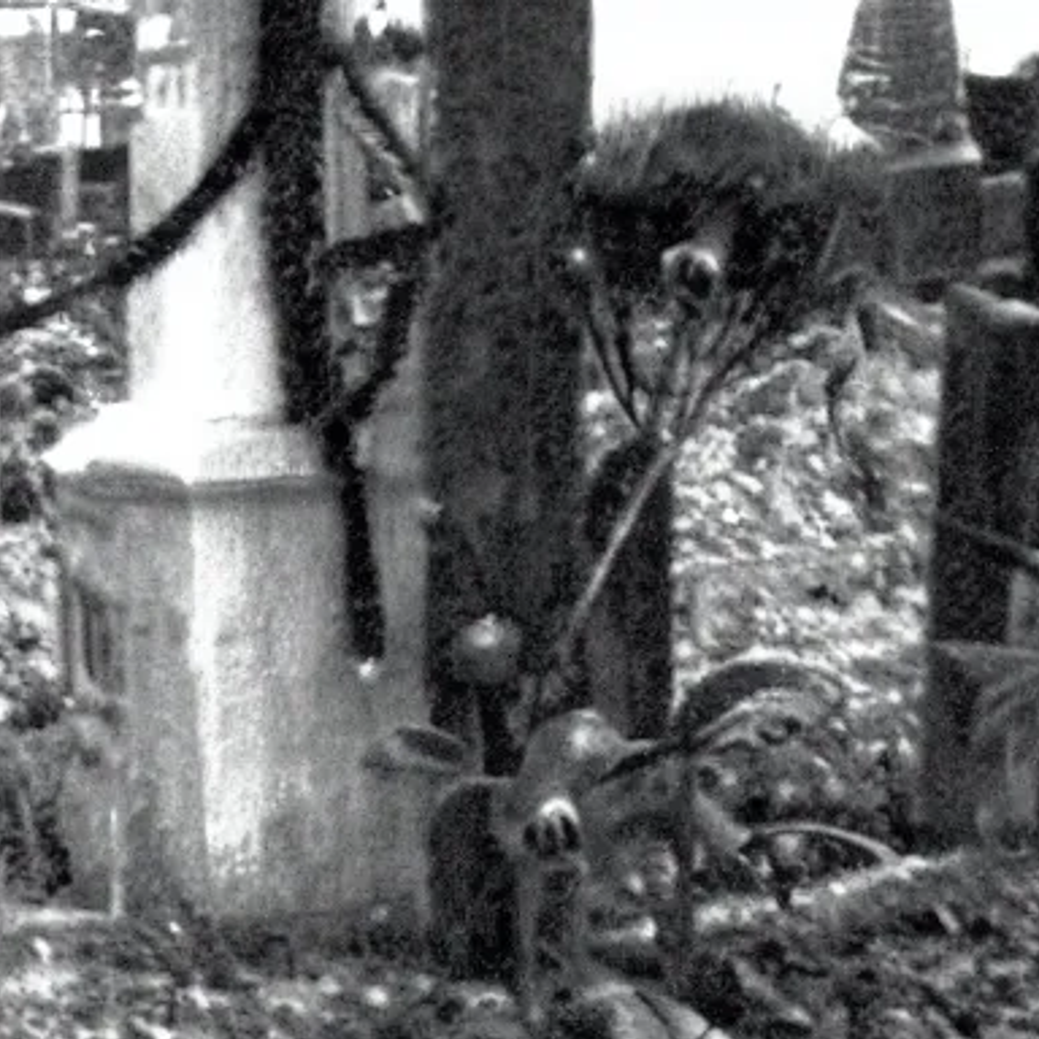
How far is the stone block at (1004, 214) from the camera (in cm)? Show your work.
Edges: (1004, 172), (1004, 257)
Actual size ≈ 27.1 cm
Apparent size = 257 - 172 = 85 px
Focal length ≈ 3190 px
Depth = focal length × actual size / apparent size = 3190 × 27.1 / 85 = 1017.0 cm
